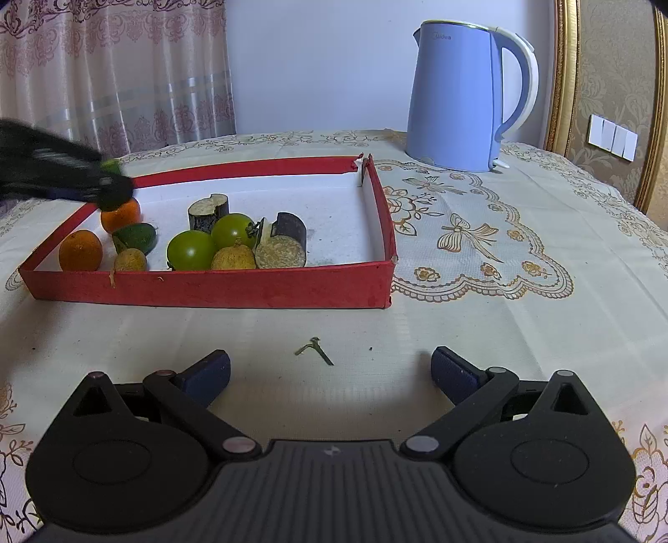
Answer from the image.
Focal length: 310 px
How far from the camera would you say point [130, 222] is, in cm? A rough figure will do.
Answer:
Estimated at 26 centimeters.
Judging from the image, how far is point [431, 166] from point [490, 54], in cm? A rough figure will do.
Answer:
About 20 centimeters.
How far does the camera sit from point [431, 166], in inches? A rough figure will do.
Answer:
That's 17 inches.
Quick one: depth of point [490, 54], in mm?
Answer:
Close to 311 millimeters.
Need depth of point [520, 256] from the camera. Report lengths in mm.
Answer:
About 235 millimeters from the camera.
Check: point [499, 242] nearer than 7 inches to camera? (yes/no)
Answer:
no
